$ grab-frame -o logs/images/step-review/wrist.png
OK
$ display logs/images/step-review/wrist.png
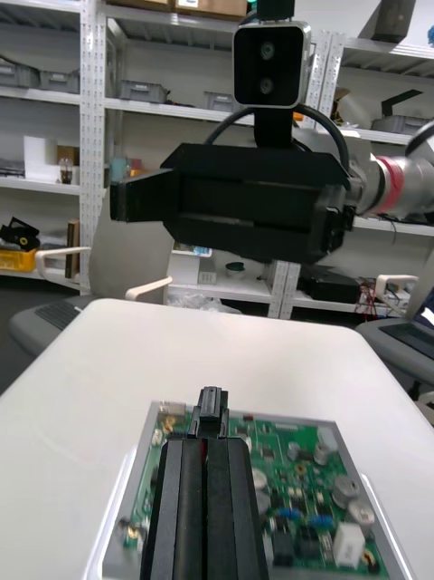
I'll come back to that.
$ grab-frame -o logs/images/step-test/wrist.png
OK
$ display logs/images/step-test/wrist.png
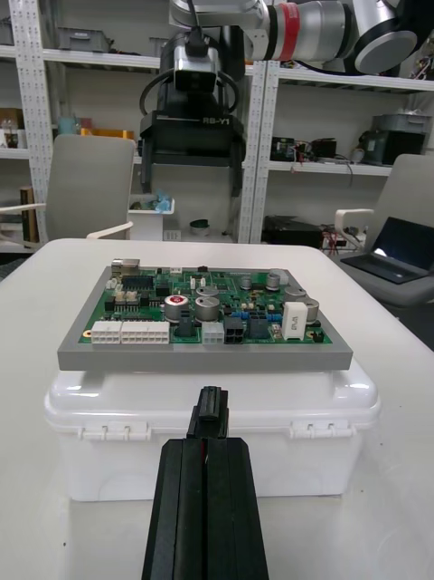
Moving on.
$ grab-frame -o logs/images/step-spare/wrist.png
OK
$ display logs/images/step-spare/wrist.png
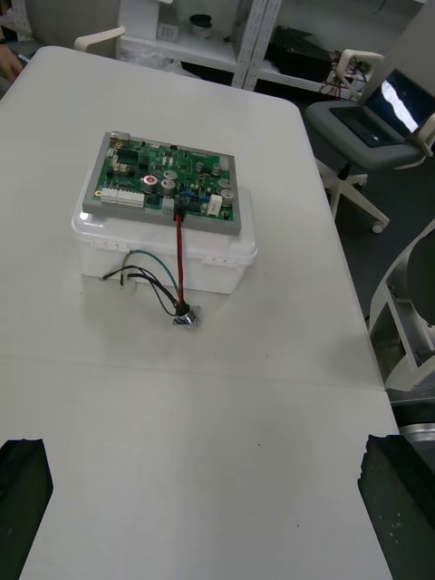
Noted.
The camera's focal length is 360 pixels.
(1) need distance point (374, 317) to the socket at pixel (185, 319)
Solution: 11.8 in
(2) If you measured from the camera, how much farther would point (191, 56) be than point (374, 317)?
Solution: 77.3 in
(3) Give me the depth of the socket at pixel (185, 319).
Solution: 19.9 in
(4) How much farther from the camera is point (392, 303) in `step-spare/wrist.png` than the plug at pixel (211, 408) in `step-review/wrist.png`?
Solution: 15.2 in
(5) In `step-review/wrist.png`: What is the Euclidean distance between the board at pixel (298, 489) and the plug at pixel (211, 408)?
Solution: 8.5 in
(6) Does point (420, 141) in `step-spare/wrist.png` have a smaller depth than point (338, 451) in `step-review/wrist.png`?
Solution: no
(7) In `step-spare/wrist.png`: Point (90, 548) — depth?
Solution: 13.6 in
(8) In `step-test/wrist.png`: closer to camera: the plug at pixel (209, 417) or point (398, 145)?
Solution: the plug at pixel (209, 417)
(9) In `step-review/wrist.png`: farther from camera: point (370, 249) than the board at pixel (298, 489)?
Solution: yes
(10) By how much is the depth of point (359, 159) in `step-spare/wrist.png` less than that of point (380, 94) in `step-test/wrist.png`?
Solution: 54.9 in
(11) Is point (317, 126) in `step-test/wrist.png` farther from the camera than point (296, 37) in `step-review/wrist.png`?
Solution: yes
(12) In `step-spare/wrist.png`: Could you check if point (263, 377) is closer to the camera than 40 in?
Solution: yes
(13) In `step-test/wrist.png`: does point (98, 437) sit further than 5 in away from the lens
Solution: yes
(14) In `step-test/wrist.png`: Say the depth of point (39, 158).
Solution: 94.0 in
